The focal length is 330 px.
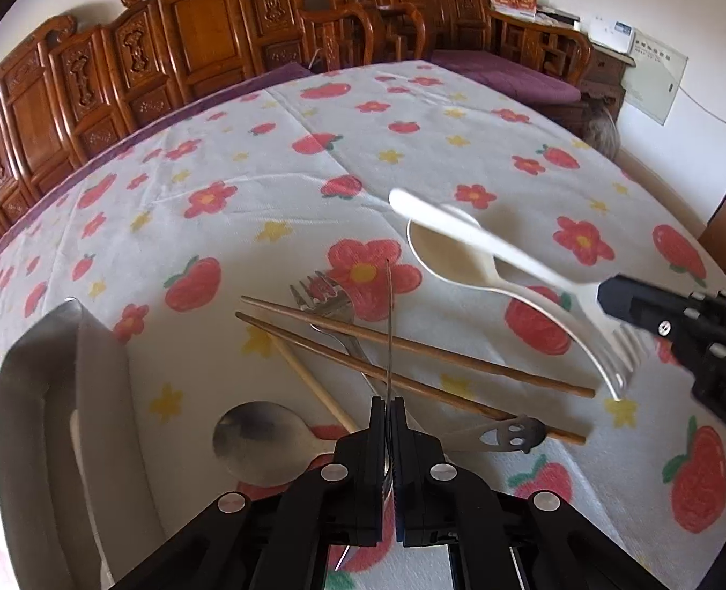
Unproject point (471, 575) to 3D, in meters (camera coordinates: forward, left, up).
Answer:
(0.040, -0.018, -0.049)

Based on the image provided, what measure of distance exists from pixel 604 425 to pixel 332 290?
0.593ft

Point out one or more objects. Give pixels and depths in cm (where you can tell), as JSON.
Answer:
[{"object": "thin metal utensil", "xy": [389, 330], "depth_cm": 18.4}, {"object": "steel bin", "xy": [61, 443]}]

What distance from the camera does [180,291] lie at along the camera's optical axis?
21.8cm

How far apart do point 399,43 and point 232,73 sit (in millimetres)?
587

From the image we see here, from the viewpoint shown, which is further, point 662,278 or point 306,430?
point 662,278

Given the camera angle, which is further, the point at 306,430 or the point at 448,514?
the point at 306,430

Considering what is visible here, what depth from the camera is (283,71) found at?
2.935 feet

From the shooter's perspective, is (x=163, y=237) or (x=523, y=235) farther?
(x=163, y=237)

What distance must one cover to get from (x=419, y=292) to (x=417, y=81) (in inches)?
17.23

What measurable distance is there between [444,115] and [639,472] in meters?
0.41

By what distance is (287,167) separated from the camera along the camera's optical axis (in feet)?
0.99

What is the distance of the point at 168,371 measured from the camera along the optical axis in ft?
0.59

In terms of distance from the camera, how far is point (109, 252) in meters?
0.26

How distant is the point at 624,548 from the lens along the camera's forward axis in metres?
0.09

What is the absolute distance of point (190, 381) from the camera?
0.18 meters

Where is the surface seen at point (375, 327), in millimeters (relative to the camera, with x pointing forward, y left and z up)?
(188, -7, -19)

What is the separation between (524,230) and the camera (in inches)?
9.09
